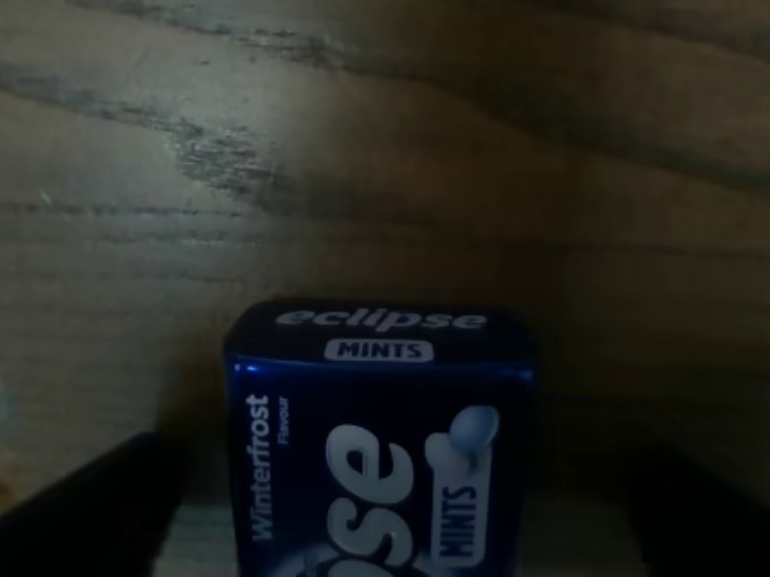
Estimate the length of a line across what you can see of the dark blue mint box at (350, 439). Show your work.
Actual size ≈ 3.7 cm
Edges: (231, 439), (527, 439)
Apparent size = 527 - 231 = 296 px
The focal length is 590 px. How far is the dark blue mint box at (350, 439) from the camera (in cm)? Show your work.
Depth = focal length * actual size / apparent size = 590 * 3.7 / 296 = 7.4 cm
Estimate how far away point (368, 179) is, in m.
0.088
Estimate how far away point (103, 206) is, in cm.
9.0
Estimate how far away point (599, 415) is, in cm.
9.7
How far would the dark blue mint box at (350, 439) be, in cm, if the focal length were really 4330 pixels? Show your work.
Depth = focal length * actual size / apparent size = 4330 * 3.7 / 296 = 54.1 cm
